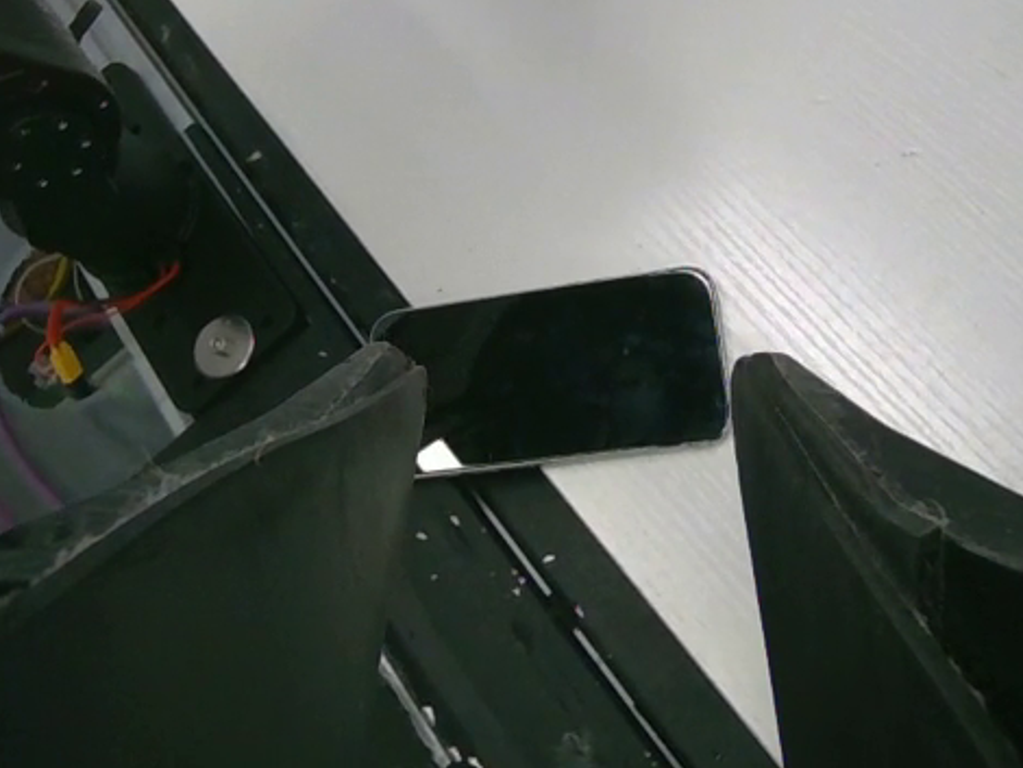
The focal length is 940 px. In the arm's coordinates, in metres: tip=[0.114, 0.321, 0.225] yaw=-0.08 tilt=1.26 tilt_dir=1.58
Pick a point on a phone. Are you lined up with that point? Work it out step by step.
Phone: at (573, 366)
Where the gripper would land, going straight down: (739, 514)
Offset right in the picture: about -0.062 m
Offset up in the picture: about 0.058 m
Picture right, in the arm's axes = (cos(yaw), sin(yaw)) = (cos(-0.08), sin(-0.08)) = (0.997, -0.080)
Picture up, in the arm's axes = (-sin(yaw), cos(yaw)) = (0.080, 0.997)
Move = offset right * picture right + offset up * picture up = -0.062 * (0.997, -0.080) + 0.058 * (0.080, 0.997) = (-0.057, 0.063) m
New position = tip + move = (0.114, 0.321) + (-0.057, 0.063) = (0.057, 0.384) m
Distance to move = sqrt((-0.057)^2 + 0.063^2) = 0.085 m
Lined up (within 0.02 m)? 0.085 >= 0.02, so no
